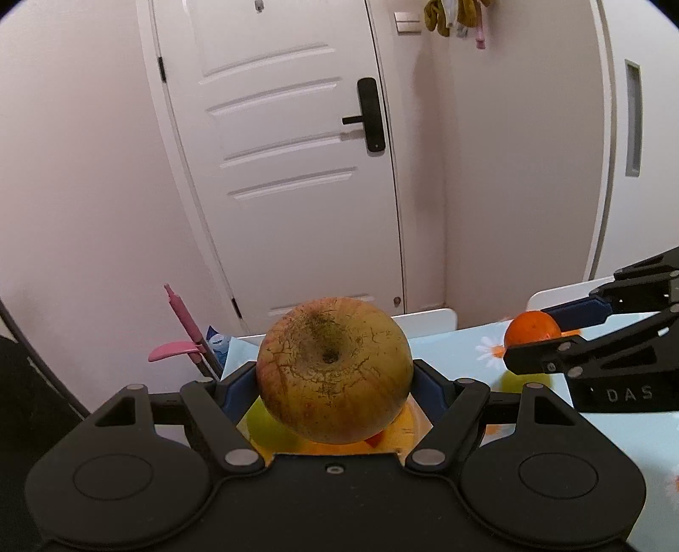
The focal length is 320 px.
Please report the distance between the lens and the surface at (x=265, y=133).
101cm

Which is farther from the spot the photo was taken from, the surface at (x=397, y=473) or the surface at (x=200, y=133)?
The surface at (x=200, y=133)

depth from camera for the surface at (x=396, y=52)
84cm

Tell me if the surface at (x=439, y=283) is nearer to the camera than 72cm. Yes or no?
No

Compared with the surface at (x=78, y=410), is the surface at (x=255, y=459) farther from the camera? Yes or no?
No

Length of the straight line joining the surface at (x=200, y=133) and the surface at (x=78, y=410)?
102cm

